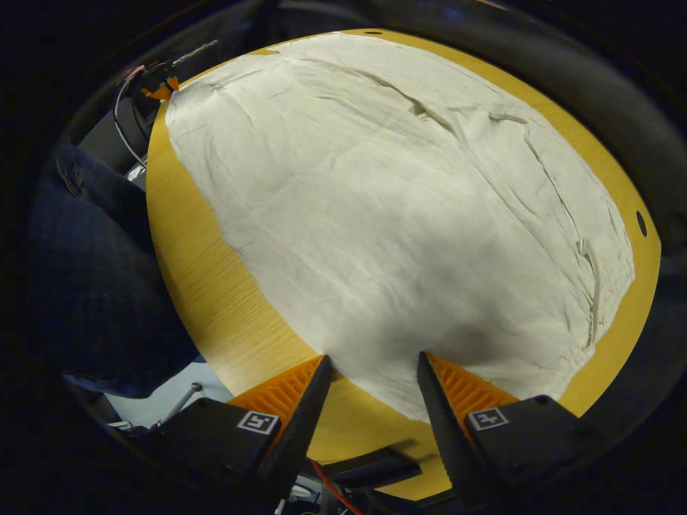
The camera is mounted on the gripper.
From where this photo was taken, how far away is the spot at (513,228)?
134 millimeters
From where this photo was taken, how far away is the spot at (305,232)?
146 millimeters
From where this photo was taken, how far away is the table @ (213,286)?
152 millimeters
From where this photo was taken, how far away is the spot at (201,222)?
163 millimeters
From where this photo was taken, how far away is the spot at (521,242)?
130 millimeters
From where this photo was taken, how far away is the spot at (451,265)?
133 millimeters
